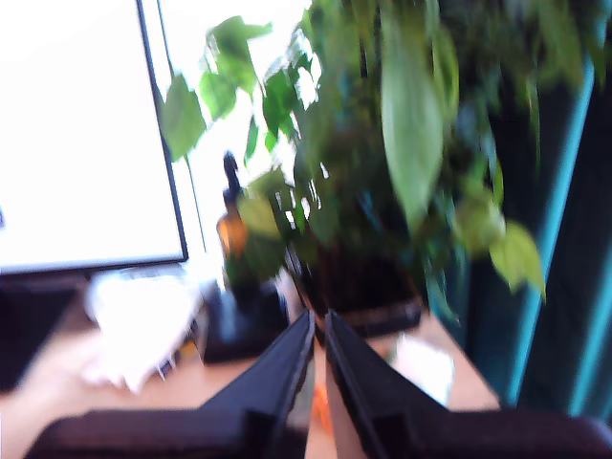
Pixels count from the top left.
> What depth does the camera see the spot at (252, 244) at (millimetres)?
432 mm.
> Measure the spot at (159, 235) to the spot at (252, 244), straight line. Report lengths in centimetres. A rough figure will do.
9 cm.
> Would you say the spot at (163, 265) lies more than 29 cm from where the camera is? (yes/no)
Yes.
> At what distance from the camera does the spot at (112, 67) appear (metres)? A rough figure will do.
0.36 m.
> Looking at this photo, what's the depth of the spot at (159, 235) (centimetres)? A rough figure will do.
42 cm.
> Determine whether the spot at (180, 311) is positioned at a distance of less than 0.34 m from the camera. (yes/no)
No.
